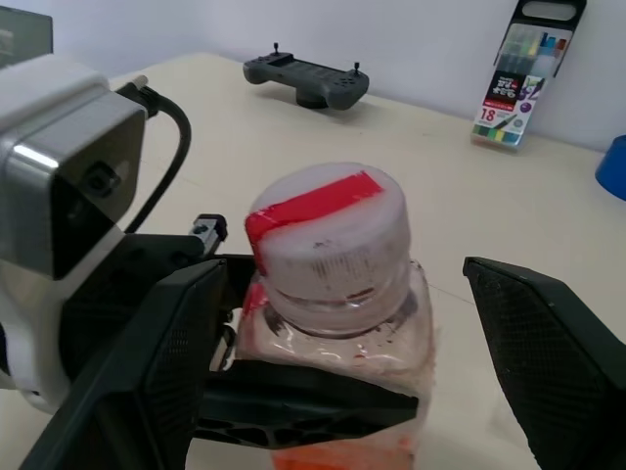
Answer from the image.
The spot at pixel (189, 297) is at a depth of 0.076 meters.
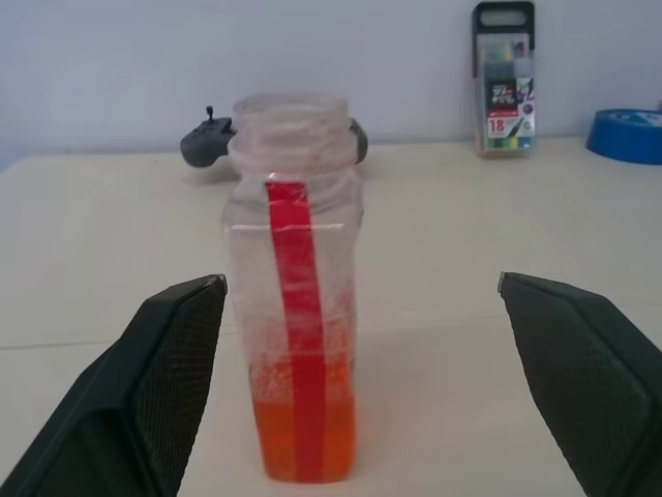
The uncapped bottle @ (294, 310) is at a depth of 0.135 meters.
